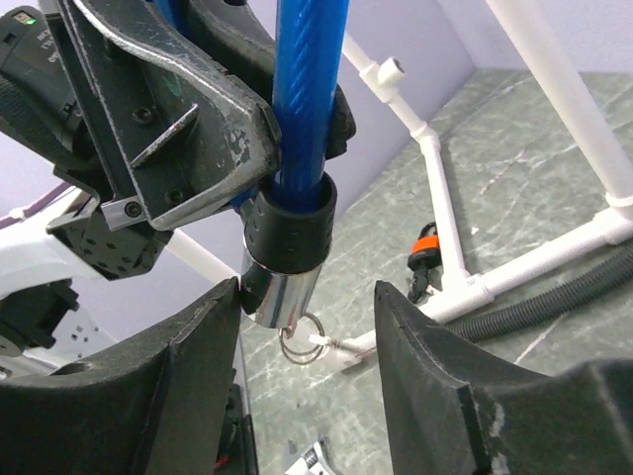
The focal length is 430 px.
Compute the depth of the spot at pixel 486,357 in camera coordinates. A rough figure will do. The camera is 80 mm from the spot at pixel 486,357.
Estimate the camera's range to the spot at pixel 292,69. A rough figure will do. 86 mm or so.
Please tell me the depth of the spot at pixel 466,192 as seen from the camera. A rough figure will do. Estimated at 616 mm.
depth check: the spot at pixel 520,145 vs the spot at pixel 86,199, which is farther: It would be the spot at pixel 520,145.
